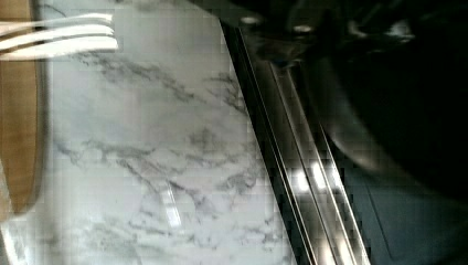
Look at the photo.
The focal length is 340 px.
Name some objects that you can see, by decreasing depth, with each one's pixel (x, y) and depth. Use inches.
1. black stove: [334, 210], 7.7 in
2. wooden cutting board: [20, 139], 7.1 in

